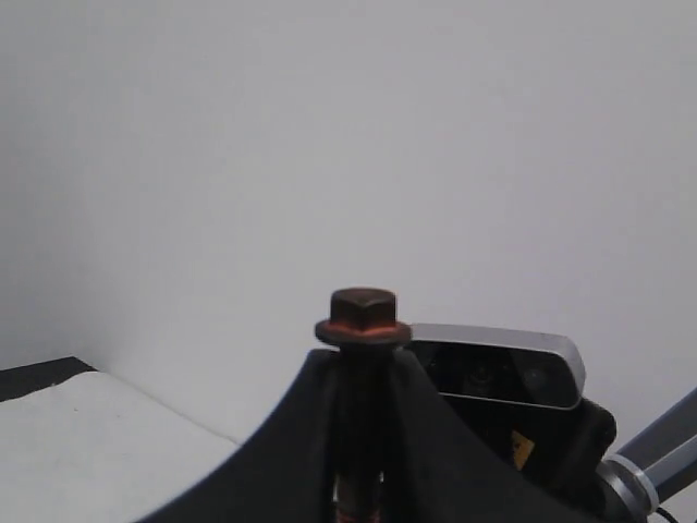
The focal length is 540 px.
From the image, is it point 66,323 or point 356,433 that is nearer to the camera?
point 356,433

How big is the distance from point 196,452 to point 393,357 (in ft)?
2.268

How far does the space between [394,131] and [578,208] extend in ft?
0.740

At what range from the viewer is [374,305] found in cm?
11.0

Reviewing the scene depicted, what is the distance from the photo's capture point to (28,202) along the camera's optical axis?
0.815 meters

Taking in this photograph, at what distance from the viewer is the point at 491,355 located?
219mm

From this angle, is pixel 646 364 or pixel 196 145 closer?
pixel 646 364

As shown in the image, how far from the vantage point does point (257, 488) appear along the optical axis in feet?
0.219

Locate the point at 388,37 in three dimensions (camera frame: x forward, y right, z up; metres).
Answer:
(0.633, 0.045, 0.235)

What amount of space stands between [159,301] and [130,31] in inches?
14.67

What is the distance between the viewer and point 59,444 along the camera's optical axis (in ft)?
2.000

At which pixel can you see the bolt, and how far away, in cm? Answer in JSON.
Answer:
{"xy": [363, 316], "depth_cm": 10.8}

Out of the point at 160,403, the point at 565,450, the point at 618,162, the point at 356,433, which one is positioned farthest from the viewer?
the point at 160,403

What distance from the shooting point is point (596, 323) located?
604 millimetres

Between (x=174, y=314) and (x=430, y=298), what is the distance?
366 millimetres

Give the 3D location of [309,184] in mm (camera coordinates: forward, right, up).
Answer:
(685, -51, 68)

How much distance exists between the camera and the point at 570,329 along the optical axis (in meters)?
0.613

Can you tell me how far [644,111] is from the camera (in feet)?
1.865
